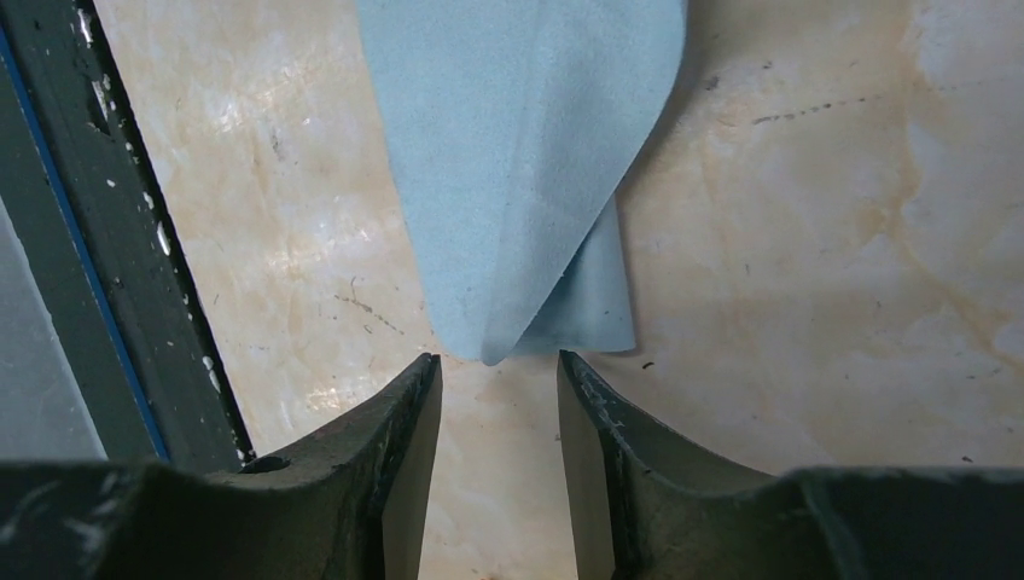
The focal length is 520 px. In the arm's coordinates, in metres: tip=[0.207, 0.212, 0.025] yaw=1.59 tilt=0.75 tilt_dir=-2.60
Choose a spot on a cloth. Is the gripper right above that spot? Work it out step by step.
Cloth: at (524, 83)
Where the gripper would land: (510, 356)
Offset right in the image ≈ 0.005 m
Offset up in the image ≈ 0.076 m
Image right, in the arm's axes = (cos(yaw), sin(yaw)) = (cos(1.59), sin(1.59)) = (-0.019, 1.000)
Image up, in the arm's axes = (-sin(yaw), cos(yaw)) = (-1.000, -0.019)
Move = offset right * image right + offset up * image up = 0.005 * (-0.019, 1.000) + 0.076 * (-1.000, -0.019) = (-0.076, 0.004) m
Target = tip + move = (0.207, 0.212) + (-0.076, 0.004) = (0.131, 0.216) m
Length of the move = sqrt((-0.076)^2 + 0.004^2) = 0.076 m
Lined up (within 0.02 m)? 0.076 >= 0.02, so no
